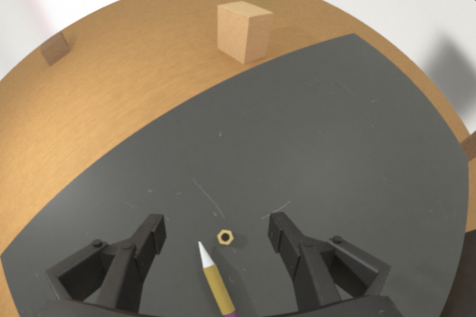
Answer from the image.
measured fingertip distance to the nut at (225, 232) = 112 millimetres
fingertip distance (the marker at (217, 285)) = 117 millimetres
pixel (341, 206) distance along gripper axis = 114 millimetres
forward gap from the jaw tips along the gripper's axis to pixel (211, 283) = 53 millimetres
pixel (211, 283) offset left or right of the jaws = 6 millimetres left
